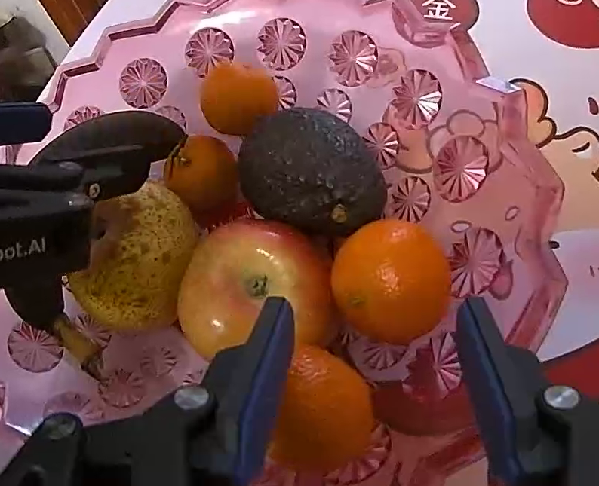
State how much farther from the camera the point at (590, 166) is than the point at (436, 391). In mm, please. about 64 millimetres
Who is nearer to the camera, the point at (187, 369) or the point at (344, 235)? the point at (344, 235)
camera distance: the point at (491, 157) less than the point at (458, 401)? no
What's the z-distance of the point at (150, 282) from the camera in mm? about 185 millimetres
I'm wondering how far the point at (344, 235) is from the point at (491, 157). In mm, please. about 67 millimetres
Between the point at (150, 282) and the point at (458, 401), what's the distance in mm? about 127 millimetres
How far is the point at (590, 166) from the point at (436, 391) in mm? about 160 millimetres
